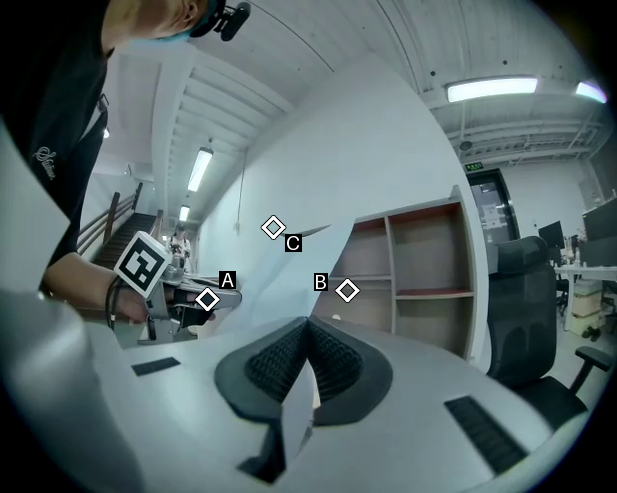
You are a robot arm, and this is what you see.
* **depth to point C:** 115.6 centimeters
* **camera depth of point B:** 66.2 centimeters
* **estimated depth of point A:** 18.9 centimeters
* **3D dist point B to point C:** 76.8 centimeters
